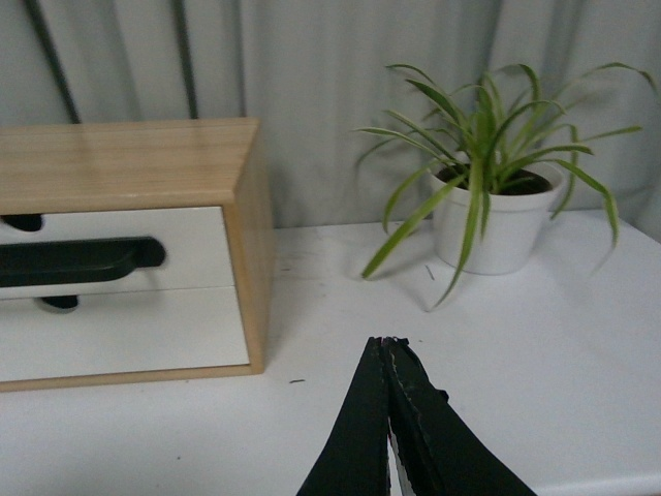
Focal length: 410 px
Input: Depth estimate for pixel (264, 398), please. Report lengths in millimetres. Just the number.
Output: 412
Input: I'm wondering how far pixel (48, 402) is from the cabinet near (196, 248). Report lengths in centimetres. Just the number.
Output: 24.1
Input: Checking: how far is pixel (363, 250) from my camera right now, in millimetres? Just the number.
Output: 658
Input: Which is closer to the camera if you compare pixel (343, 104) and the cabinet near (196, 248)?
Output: cabinet near (196, 248)
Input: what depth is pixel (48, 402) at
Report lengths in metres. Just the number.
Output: 0.414
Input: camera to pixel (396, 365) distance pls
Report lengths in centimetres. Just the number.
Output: 8.5
